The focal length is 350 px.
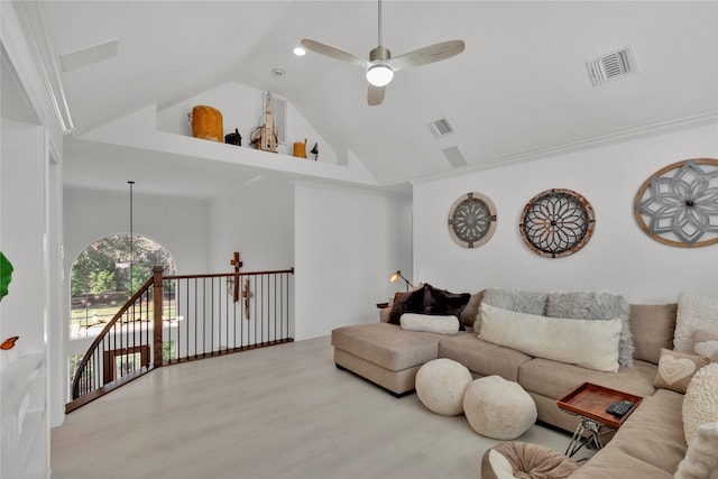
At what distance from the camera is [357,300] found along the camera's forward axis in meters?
5.93

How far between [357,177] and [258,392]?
3.28 meters

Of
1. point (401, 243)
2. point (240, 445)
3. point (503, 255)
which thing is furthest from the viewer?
point (401, 243)

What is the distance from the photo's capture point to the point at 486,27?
2.94 metres

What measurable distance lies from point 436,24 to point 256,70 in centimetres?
218

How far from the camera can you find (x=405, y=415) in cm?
283

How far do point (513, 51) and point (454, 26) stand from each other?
553mm

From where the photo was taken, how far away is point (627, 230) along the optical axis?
3.31 m

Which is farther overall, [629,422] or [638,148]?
[638,148]

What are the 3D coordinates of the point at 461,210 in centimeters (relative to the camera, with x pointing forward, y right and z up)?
(472, 140, 40)

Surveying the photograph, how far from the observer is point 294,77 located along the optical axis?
4.28m

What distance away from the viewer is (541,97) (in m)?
3.29

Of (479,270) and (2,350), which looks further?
(479,270)

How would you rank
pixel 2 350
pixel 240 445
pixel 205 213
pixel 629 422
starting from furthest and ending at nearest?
pixel 205 213, pixel 240 445, pixel 629 422, pixel 2 350

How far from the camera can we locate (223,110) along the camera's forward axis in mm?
4305

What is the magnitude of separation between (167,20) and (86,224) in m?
6.46

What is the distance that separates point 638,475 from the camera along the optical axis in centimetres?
139

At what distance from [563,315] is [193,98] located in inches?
179

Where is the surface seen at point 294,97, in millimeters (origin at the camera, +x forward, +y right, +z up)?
(4773, -889, 1965)

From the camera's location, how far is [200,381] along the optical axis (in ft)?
11.6

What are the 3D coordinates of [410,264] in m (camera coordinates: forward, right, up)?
(6.71, 0.99, -0.48)

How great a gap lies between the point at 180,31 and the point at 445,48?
169cm

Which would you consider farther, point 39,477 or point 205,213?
point 205,213
